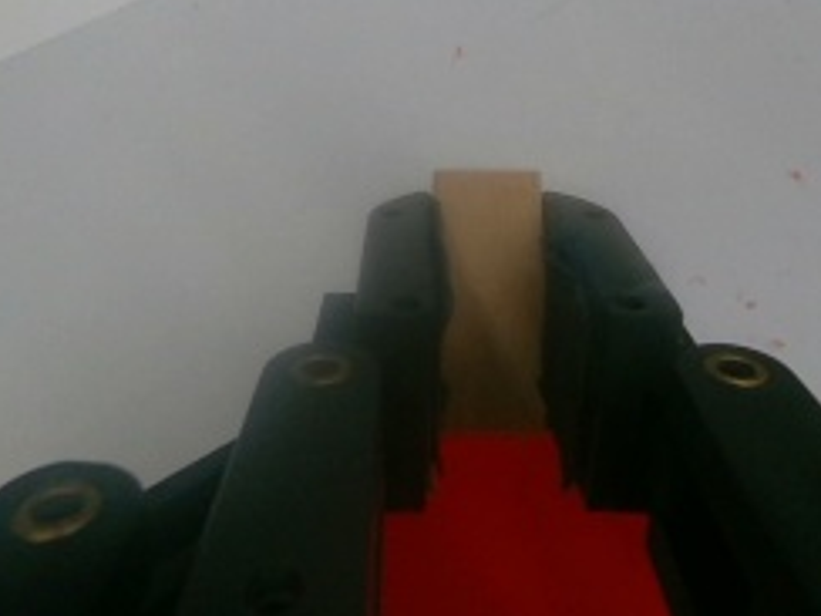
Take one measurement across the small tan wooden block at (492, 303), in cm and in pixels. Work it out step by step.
Real size ≈ 3.5 cm
Edges: (487, 172), (497, 427)
Size in the image = √((497 − 487)² + (427 − 172)²) = 255 px
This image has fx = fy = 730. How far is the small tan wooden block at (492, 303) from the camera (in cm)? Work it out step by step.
Depth = focal length × real size / size in the image = 730 × 3.5 / 255 = 10.0 cm
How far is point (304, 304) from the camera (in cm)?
16.9
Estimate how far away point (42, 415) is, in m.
0.150
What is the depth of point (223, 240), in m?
0.173
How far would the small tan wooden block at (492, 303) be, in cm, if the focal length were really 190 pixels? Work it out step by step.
Depth = focal length × real size / size in the image = 190 × 3.5 / 255 = 2.6 cm
